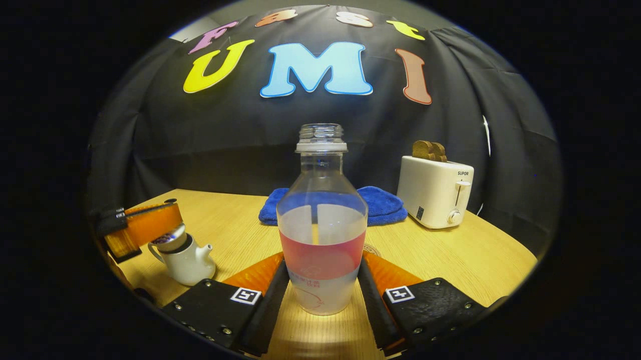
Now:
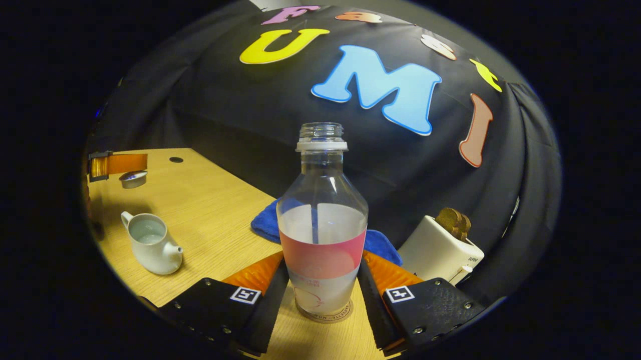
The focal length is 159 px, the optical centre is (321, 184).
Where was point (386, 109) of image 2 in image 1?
[328, 86]
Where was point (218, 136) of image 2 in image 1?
[196, 163]
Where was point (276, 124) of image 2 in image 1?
[242, 132]
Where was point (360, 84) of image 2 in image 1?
[298, 74]
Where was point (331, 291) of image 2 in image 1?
moved
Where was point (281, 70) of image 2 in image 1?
[226, 87]
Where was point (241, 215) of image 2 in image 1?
[248, 216]
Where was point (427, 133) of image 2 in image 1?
[370, 91]
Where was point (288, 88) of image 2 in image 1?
[238, 100]
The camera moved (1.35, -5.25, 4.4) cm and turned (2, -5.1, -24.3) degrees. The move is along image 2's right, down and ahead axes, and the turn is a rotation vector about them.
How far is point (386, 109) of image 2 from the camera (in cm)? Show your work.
Match in image 1: (328, 86)
Lens distortion: too large to triangulate
Depth ≈ 35.7 cm
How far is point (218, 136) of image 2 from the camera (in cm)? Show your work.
Match in image 1: (196, 163)
Lens distortion: too large to triangulate
Depth ≈ 45.6 cm
